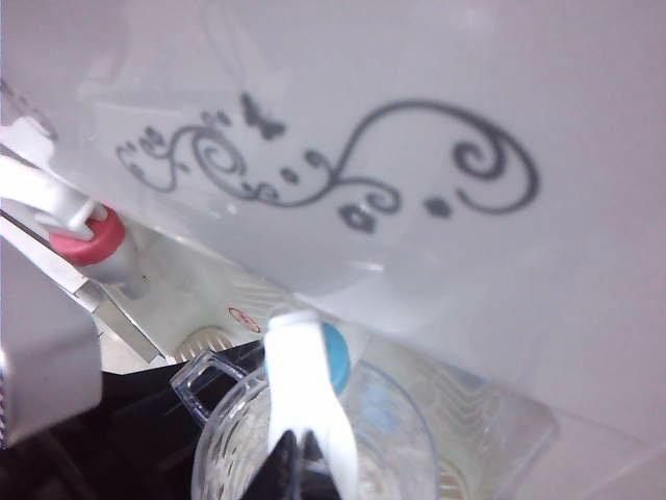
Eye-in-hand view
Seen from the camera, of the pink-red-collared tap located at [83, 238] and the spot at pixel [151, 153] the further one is the pink-red-collared tap located at [83, 238].
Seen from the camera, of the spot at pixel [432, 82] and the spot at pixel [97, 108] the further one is the spot at pixel [97, 108].
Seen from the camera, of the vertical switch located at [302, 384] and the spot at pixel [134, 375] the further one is the spot at pixel [134, 375].
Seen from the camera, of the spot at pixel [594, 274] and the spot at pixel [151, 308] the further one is the spot at pixel [151, 308].
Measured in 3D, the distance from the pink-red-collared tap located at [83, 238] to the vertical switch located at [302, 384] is 113 mm.
